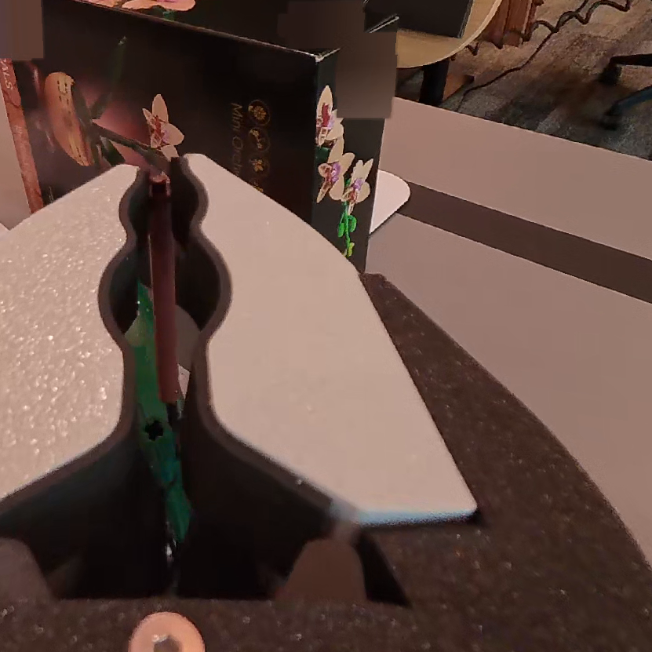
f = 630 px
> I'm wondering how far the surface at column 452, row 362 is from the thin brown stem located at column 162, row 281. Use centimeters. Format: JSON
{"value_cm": 7.8}
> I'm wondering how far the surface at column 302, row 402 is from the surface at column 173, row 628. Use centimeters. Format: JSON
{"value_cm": 3.0}
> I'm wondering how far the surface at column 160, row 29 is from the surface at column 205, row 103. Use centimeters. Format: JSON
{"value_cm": 4.2}
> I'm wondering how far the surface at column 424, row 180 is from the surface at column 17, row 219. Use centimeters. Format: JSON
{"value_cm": 33.5}
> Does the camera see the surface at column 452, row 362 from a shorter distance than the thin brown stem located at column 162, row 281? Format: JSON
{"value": true}
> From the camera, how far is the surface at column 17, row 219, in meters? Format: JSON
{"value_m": 0.456}
